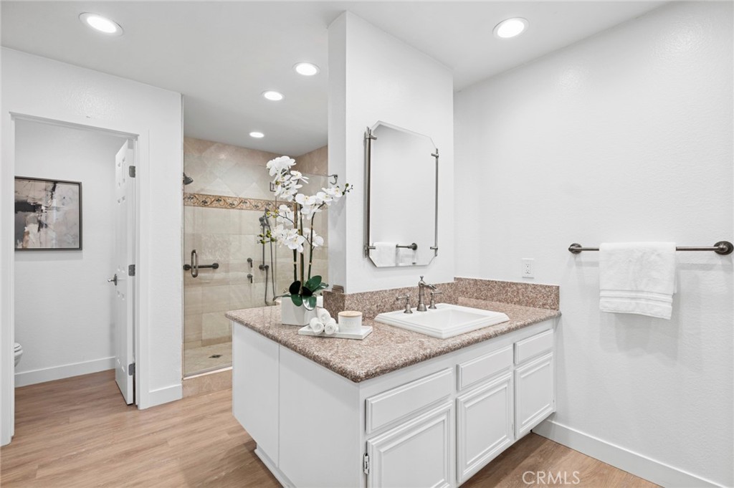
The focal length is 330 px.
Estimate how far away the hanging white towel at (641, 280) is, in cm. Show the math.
Edge pixels: (638, 242), (638, 315)
Real span ≈ 38.0 cm
Span in the image = 315 - 242 = 73 px
Distance from the camera = focal length * real span / span in the image = 330 * 38.0 / 73 = 171.8 cm
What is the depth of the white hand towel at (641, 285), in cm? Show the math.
Edge pixels: (637, 242), (637, 315)
Real span ≈ 37.9 cm
Span in the image = 315 - 242 = 73 px
Distance from the camera = focal length * real span / span in the image = 330 * 37.9 / 73 = 171.3 cm
